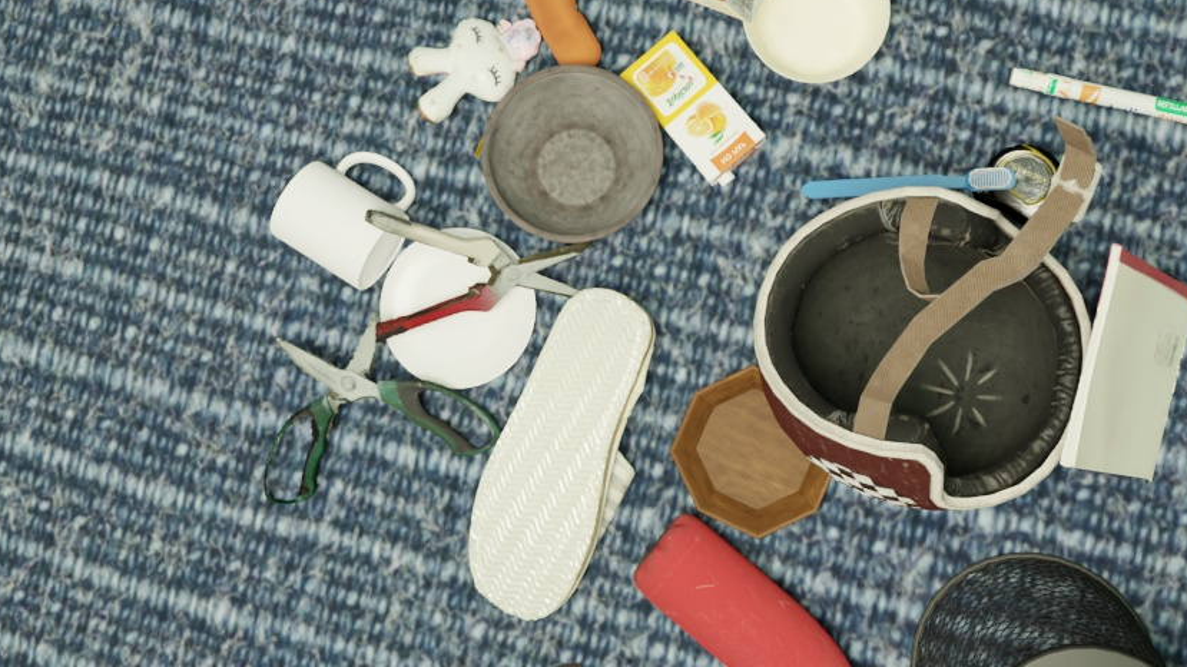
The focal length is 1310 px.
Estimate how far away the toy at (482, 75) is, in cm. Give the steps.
Edges: (414, 75), (539, 32)
Real span across the line of sight ~ 11.3 cm
Span in the image = sqrt((539 - 414)**2 + (75 - 32)**2) = 132 px
Depth = focal length * real span / span in the image = 1310 * 11.3 / 132 = 112.1 cm
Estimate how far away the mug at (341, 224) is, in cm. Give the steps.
Edges: (290, 178), (400, 249)
Real span across the line of sight ~ 11.1 cm
Span in the image = sqrt((400 - 290)**2 + (249 - 178)**2) = 131 px
Depth = focal length * real span / span in the image = 1310 * 11.1 / 131 = 111.0 cm
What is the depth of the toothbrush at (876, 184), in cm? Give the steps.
Edges: (801, 188), (1016, 178)
Real span across the line of sight ~ 17.2 cm
Span in the image = sqrt((1016 - 801)**2 + (188 - 178)**2) = 215 px
Depth = focal length * real span / span in the image = 1310 * 17.2 / 215 = 104.8 cm
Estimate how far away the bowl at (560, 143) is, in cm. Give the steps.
Edges: (478, 153), (664, 153)
Real span across the line of sight ~ 15.3 cm
Span in the image = 664 - 478 = 186 px
Depth = focal length * real span / span in the image = 1310 * 15.3 / 186 = 107.8 cm
